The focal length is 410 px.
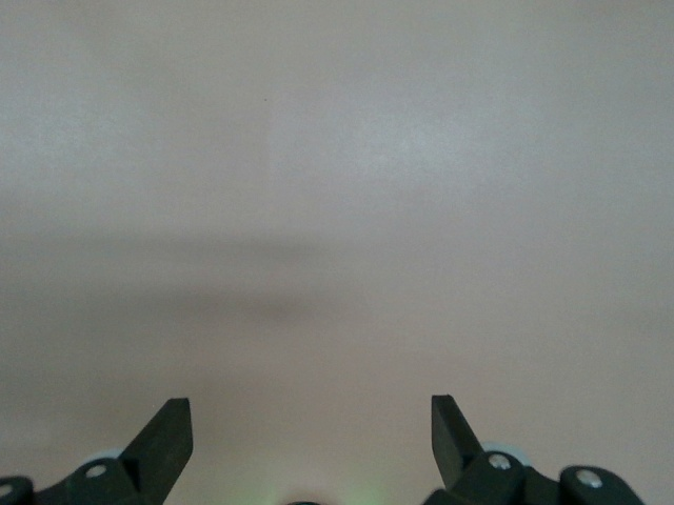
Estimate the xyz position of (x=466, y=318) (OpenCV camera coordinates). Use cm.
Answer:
(19.8, 10.1, 63.9)

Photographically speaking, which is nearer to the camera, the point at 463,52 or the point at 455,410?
the point at 455,410

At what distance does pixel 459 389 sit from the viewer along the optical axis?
656 mm

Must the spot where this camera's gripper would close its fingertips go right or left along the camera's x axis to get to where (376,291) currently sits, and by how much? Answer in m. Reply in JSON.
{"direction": "right", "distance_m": 0.068}

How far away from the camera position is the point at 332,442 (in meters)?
0.678

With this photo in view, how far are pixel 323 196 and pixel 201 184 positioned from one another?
0.184m

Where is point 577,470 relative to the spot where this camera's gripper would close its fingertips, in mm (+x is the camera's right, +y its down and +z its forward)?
(70, -6, -63)

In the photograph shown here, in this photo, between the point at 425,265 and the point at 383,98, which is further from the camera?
the point at 425,265

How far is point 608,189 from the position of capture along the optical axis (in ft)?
1.982

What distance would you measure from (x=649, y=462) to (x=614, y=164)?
1.632 ft

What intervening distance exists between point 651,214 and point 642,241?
0.042m

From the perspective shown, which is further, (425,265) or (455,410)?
(425,265)

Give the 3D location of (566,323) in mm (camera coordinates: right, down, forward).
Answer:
(357, 110, 638)

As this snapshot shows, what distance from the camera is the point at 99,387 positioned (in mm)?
666

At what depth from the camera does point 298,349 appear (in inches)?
25.64

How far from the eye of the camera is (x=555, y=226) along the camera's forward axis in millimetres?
614

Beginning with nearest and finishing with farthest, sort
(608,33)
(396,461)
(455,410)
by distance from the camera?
(455,410) → (608,33) → (396,461)

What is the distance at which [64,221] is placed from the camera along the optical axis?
0.622 metres

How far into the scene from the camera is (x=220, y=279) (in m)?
0.633

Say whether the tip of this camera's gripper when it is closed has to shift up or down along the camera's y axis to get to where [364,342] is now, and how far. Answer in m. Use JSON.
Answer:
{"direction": "down", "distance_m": 0.081}

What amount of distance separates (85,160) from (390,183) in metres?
0.459

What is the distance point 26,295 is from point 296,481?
53.5 centimetres

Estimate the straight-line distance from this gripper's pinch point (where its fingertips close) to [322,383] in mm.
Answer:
518

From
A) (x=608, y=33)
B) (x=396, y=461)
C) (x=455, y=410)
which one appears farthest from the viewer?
(x=396, y=461)

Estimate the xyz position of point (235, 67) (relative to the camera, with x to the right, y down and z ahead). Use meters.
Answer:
(-0.150, -0.269, 0.585)

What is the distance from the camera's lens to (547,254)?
0.621 m

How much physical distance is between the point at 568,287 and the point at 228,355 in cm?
54.6
